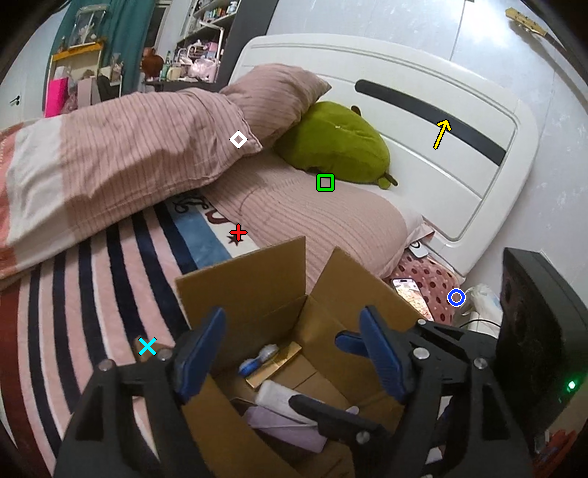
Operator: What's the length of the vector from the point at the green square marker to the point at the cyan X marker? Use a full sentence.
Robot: The vector from the point at the green square marker to the point at the cyan X marker has a length of 54.2 cm.
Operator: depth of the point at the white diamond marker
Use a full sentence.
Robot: The range from the camera to the point at the white diamond marker is 39.4 cm.
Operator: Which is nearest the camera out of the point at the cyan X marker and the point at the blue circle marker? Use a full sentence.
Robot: Looking at the point at the cyan X marker and the point at the blue circle marker, what sits nearer the lens is the point at the cyan X marker.
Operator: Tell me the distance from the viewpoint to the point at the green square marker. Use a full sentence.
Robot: The estimated depth of the point at the green square marker from the camera is 56.6 cm.
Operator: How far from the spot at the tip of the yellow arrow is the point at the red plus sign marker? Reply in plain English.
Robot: Straight-line distance, the point at the red plus sign marker to the spot at the tip of the yellow arrow: 63.9 cm.
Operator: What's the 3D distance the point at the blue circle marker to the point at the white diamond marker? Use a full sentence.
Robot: The estimated distance from the point at the white diamond marker to the point at the blue circle marker is 64.1 cm.
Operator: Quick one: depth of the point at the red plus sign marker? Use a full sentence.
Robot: In this image, the depth of the point at the red plus sign marker is roughly 46.9 cm.
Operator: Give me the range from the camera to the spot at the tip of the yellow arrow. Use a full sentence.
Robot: The estimated depth of the spot at the tip of the yellow arrow from the camera is 45.0 cm.
